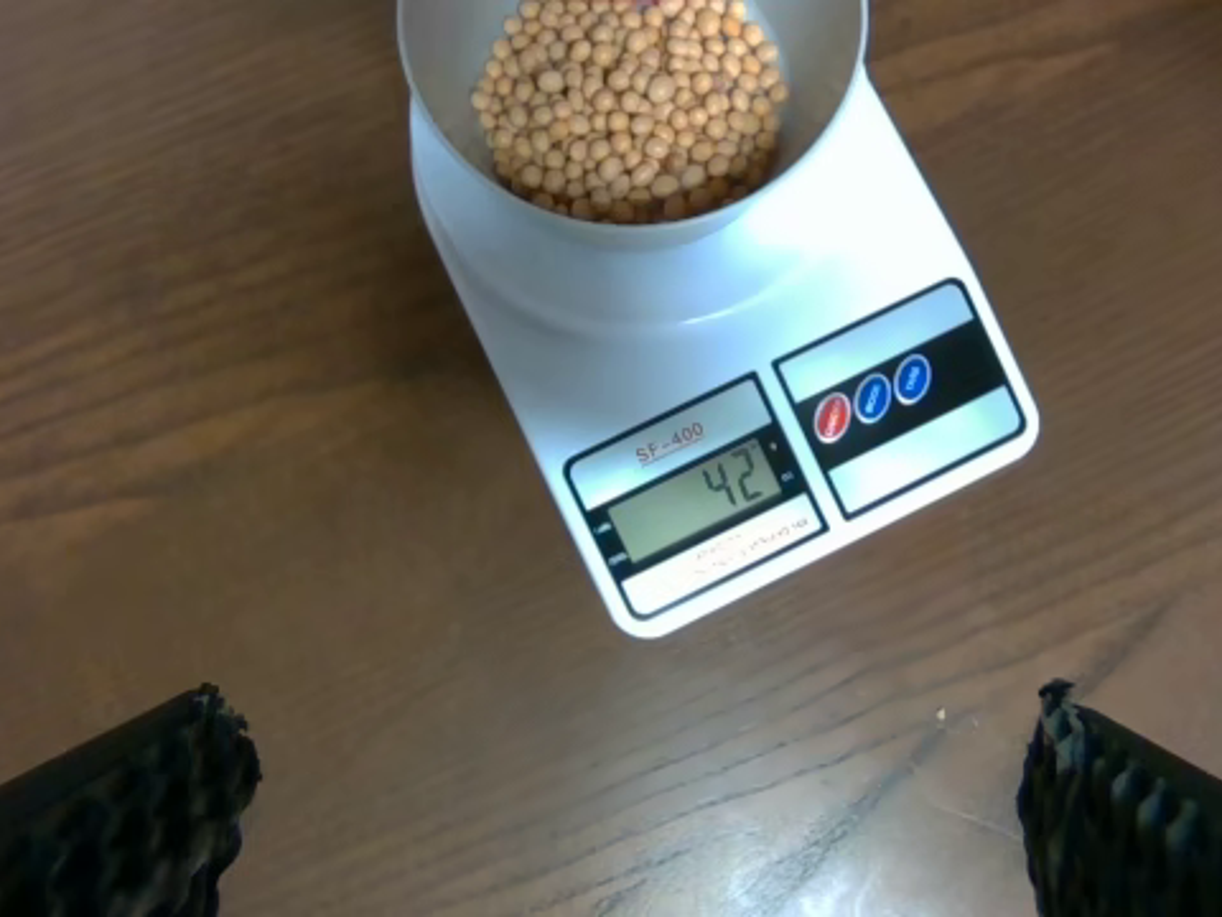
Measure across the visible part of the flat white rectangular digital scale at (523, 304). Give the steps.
Actual span: about 15.0 cm
Edges: (503, 386), (926, 185)
Span in the image = sqrt((926 - 503)^2 + (386 - 185)^2) = 468 px
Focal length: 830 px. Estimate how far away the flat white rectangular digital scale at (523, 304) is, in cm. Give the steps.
Depth = focal length * actual span / span in the image = 830 * 15.0 / 468 = 26.6 cm
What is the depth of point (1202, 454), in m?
0.28
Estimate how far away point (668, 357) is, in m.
0.26
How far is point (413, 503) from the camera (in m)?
0.27
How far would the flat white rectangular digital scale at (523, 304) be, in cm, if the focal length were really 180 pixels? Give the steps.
Depth = focal length * actual span / span in the image = 180 * 15.0 / 468 = 5.8 cm
